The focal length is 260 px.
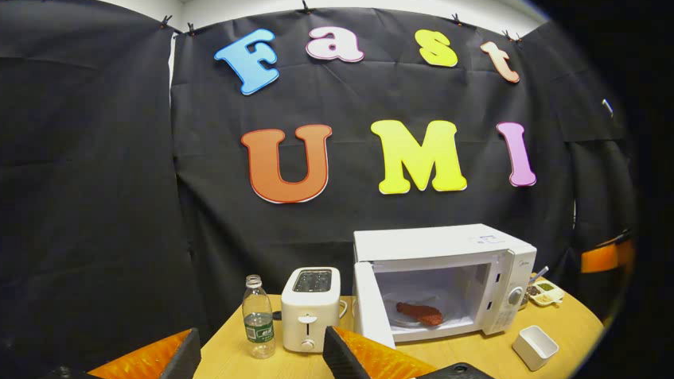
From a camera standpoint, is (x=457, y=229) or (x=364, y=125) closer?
(x=457, y=229)

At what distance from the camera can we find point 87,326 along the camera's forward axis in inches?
13.12

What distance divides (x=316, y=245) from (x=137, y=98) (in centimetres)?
82.4

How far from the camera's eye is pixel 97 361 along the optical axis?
31.0 centimetres

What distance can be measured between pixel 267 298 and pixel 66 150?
2.241 ft

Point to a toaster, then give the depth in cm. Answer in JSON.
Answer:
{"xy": [309, 307], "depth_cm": 41.6}

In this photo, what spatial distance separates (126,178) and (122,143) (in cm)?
12.7

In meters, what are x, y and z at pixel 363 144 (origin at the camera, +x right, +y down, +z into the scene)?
(0.094, -0.173, 0.851)

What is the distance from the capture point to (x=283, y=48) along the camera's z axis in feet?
2.760

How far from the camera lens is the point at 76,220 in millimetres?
393

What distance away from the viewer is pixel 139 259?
0.556 m

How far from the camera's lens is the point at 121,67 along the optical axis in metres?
0.527

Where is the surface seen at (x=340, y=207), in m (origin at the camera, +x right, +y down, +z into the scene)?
(0.014, 0.067, 0.829)

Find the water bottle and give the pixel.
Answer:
[259,318]

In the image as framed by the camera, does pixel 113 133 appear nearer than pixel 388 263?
No

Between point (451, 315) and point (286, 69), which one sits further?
point (286, 69)

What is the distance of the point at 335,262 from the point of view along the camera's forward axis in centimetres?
80.9

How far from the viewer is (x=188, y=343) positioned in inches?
3.65

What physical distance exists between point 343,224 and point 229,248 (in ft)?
1.317
